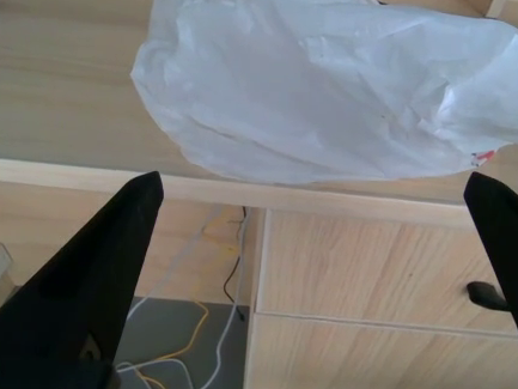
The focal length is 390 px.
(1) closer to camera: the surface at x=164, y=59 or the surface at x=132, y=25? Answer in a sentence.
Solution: The closer one is the surface at x=164, y=59.
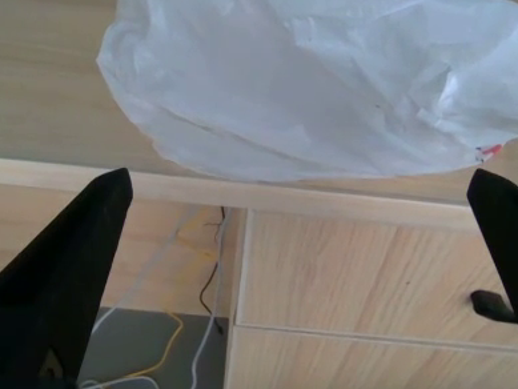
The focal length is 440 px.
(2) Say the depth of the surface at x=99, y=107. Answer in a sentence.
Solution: The depth is 28.7 cm.
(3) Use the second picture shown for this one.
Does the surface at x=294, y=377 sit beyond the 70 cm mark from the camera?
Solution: No.
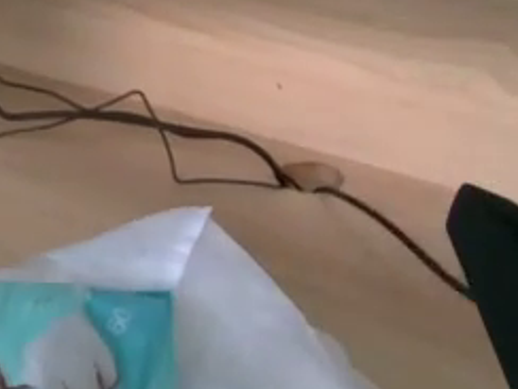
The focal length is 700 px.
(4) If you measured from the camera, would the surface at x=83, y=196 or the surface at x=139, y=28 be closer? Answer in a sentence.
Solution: It looks like the surface at x=83, y=196 is nearer.
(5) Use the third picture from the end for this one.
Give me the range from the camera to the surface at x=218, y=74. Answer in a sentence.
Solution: It's roughly 18.3 cm from the lens.
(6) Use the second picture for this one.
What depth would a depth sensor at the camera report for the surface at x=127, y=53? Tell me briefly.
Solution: About 18.7 cm from the camera.
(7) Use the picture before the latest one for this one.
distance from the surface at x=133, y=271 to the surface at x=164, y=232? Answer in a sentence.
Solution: I'd say 18.2 cm.
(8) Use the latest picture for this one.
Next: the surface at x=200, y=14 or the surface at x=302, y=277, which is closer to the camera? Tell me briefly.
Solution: The surface at x=302, y=277.
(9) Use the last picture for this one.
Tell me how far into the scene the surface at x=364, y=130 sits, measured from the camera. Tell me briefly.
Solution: 52.7 cm.
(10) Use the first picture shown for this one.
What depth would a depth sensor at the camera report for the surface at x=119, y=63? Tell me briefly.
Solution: Looks like 34.6 cm.
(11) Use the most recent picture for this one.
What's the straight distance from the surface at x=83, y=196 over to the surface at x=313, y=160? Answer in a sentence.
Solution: It's about 17.5 cm.
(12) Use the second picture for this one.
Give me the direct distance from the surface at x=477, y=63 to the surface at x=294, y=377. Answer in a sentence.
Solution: They're about 35.6 cm apart.
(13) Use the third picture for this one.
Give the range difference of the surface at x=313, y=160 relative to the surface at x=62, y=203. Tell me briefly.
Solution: 7.9 cm, approximately.
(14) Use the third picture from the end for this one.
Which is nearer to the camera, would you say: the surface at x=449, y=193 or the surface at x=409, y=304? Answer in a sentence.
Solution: The closer one is the surface at x=449, y=193.
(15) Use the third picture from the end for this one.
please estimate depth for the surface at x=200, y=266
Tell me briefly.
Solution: Maybe 112.0 cm.
